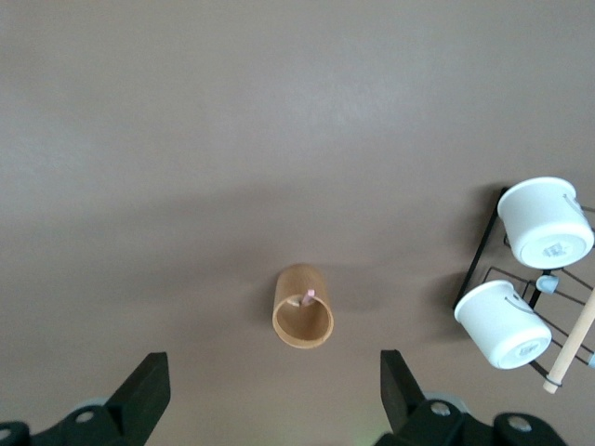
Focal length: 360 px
Which direction and how far sideways to align the fingertips with the tan wooden cylinder near (302, 322) in cm?
Answer: 1.8 cm to the right
How far is it, along the gripper's heading, from the fingertips to the tan wooden cylinder near (302, 322)?
1. 36.2 cm 2. 52.1 cm
Answer: 1
